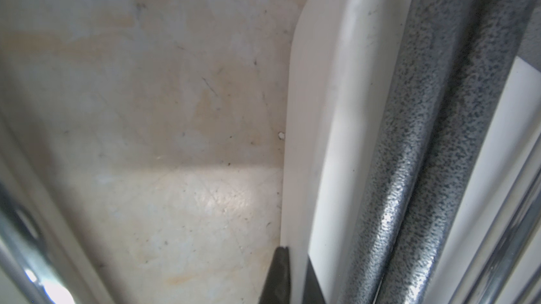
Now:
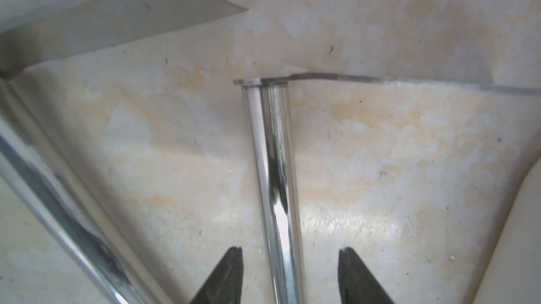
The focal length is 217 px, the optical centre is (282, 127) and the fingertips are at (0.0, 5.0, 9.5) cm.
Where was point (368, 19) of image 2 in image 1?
out of view
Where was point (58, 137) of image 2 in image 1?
out of view
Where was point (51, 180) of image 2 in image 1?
out of view
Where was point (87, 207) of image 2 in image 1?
out of view
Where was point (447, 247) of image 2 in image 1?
[271, 121]
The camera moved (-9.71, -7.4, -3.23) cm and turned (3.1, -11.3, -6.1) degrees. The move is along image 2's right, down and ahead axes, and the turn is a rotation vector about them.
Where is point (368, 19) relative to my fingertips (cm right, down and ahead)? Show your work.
Match in image 1: out of view, so can't triangulate
Estimated depth ≈ 11.3 cm
Right of the camera ≈ 4.5 cm
Down from the camera ≈ -5.2 cm
Offset = (right, down, depth) − fingertips = (4.5, -5.2, 11.3) − (0.0, 5.0, 9.5) = (4.5, -10.2, 1.8) cm
Between the fingers? no
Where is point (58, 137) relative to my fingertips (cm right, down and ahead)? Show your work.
Match in image 1: out of view, so can't triangulate
Estimated depth ≈ 12.2 cm
Right of the camera = (x − centre x) × depth ÷ focal length = (58 − 282) × 12.2 ÷ 217 = -12.6 cm
Down from the camera = (y − centre y) × depth ÷ focal length = (137 − 127) × 12.2 ÷ 217 = 0.6 cm
Offset = (right, down, depth) − fingertips = (-12.6, 0.6, 12.2) − (0.0, 5.0, 9.5) = (-12.6, -4.4, 2.7) cm
Between the fingers? no
